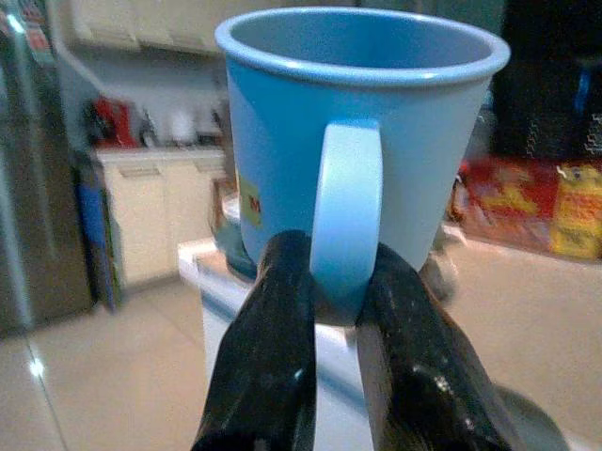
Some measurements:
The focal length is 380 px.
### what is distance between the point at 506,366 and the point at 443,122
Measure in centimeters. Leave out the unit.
22.7

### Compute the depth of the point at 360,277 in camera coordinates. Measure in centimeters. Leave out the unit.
7.4

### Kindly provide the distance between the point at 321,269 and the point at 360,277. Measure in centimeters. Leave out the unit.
0.8

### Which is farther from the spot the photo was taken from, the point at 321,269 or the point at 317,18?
point at 317,18

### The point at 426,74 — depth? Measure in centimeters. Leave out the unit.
9.2

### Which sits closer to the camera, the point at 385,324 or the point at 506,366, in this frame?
point at 385,324

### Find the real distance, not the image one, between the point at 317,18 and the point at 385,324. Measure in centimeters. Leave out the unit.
13.2

